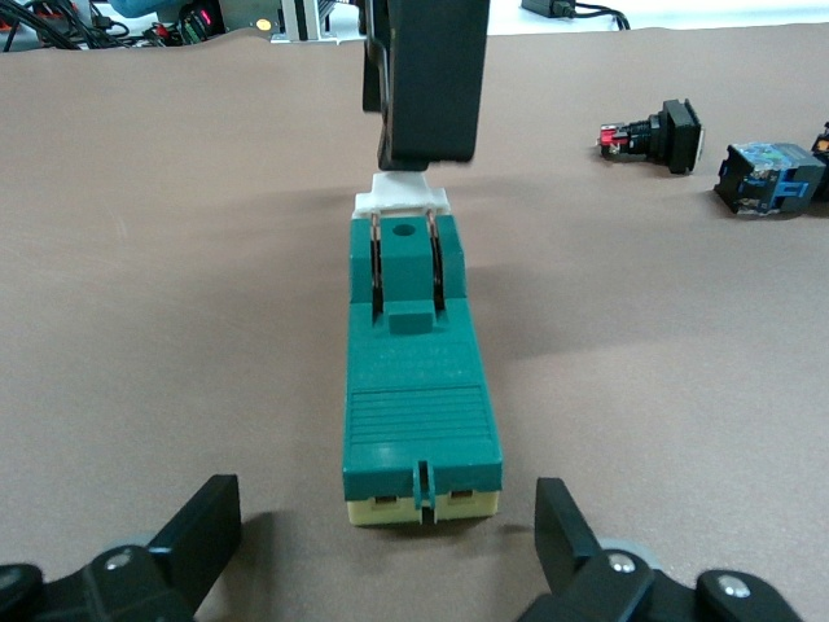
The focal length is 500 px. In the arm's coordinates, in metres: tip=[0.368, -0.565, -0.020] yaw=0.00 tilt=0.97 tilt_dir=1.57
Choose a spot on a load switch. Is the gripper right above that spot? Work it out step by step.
Load switch: at (417, 389)
Where the gripper would land: (387, 506)
Error right in the picture ≈ 0.011 m
Error up in the picture ≈ 0.014 m
Picture right, in the arm's axes = (cos(yaw), sin(yaw)) = (cos(0.00), sin(0.00)) = (1.000, 0.000)
Picture up, in the arm's axes = (-sin(yaw), cos(yaw)) = (0.000, 1.000)
Move = error right × picture right + error up × picture up = 0.011 × (1.000, 0.000) + 0.014 × (0.000, 1.000) = (0.011, 0.014) m
Target = tip + move = (0.368, -0.565) + (0.011, 0.014) = (0.379, -0.551) m
Distance to move = √(0.011² + 0.014²) = 0.018 m
Lined up (within 0.02 m)? 0.018 < 0.02, so yes
